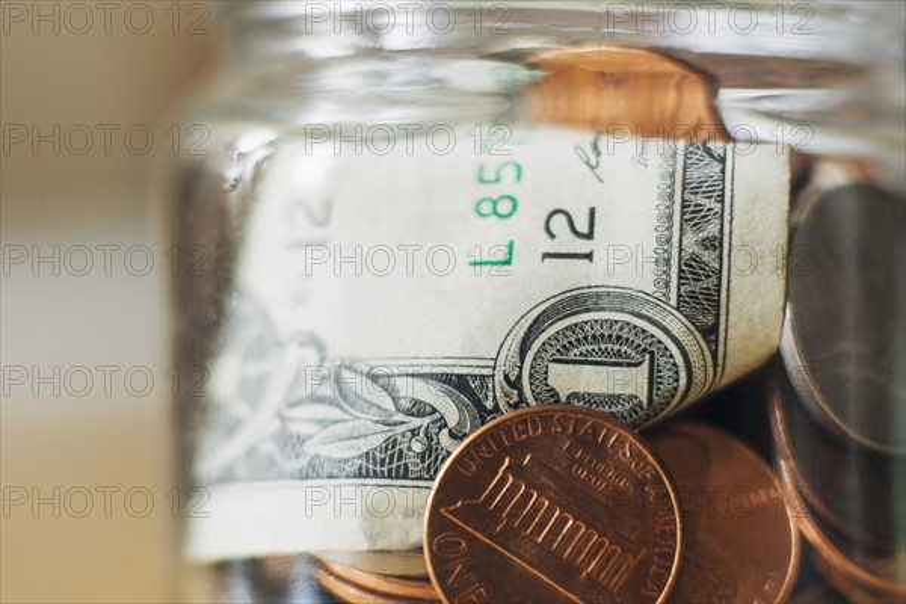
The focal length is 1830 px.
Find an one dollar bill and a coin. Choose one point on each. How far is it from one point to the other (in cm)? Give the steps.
One dollar bill: at (467, 313), depth ≈ 15.2 cm
Coin: at (625, 94), depth ≈ 15.6 cm
Difference in the image plane ≈ 2.3 cm
Depth difference = 15.6 - 15.2 = 0.4 cm
Total distance = sqrt(difference in the image plane^2 + depth difference^2) = sqrt(2.3^2 + 0.4^2) = 2.3 cm
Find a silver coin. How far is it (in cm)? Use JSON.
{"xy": [850, 314], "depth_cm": 16.1}
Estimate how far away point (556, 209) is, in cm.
15.1
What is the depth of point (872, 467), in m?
0.161
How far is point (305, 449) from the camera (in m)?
0.158
